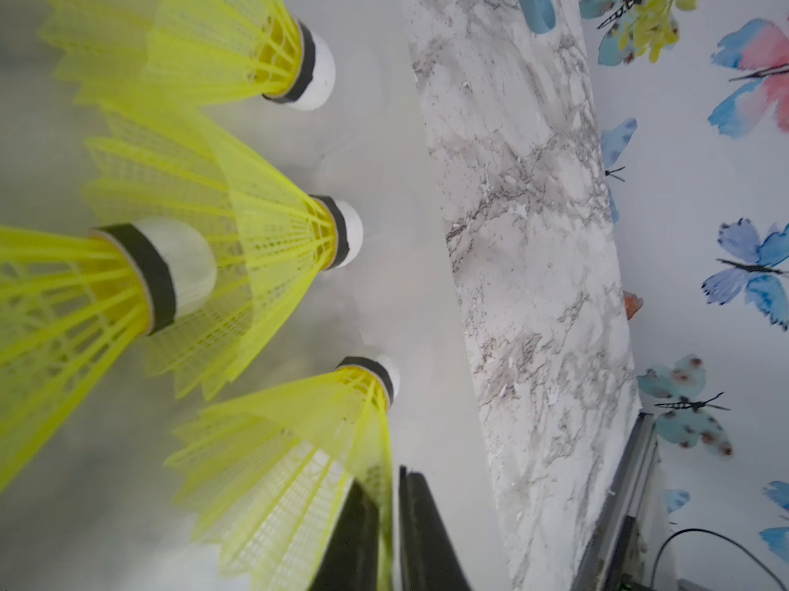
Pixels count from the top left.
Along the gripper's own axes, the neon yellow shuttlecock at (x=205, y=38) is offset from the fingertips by 4.8 cm left, 10.3 cm up and 4.7 cm forward.
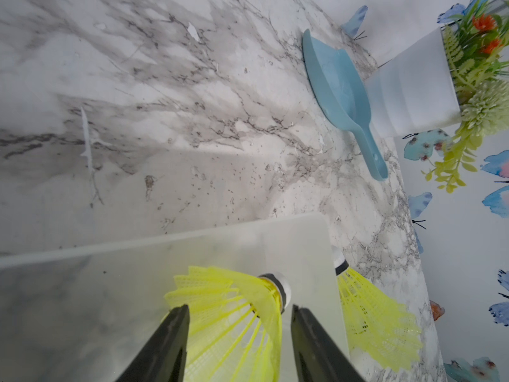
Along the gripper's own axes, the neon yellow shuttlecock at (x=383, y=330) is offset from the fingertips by 13.3 cm right, 10.6 cm down and 6.1 cm forward.
